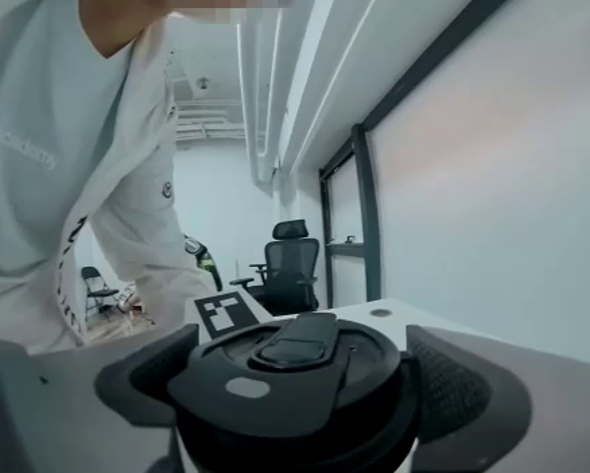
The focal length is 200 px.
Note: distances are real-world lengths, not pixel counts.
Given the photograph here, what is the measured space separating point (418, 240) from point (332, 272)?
144.5cm

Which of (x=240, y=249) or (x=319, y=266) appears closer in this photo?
(x=319, y=266)

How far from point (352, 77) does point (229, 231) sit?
2687mm

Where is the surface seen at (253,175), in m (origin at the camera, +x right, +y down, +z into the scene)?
(-0.610, -0.897, 2.919)

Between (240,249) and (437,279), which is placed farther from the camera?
(240,249)

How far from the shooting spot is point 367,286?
57.49 inches

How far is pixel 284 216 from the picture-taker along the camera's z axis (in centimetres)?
299.7

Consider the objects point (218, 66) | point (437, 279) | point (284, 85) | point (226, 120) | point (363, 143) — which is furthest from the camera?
point (226, 120)

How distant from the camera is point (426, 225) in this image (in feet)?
3.126

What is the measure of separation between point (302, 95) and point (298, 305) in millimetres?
1660

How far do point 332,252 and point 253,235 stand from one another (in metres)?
1.384

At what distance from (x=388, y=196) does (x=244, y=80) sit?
125.3 centimetres

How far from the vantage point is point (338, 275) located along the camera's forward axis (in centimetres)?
218.2

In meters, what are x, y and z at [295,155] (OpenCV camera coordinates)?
(0.006, -0.985, 2.379)

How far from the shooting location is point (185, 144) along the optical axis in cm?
304.9

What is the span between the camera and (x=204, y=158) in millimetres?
3091

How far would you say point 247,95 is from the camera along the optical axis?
1.316 meters

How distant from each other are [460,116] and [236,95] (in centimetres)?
262.8

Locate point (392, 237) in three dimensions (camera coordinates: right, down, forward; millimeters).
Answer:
(640, 10, 1258)

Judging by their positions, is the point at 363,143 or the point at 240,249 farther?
the point at 240,249

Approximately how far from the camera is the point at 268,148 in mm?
2182

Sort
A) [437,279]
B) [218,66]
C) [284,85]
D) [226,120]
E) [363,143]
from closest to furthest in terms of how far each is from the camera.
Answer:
[437,279] → [284,85] → [363,143] → [218,66] → [226,120]

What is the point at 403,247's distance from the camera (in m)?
1.153
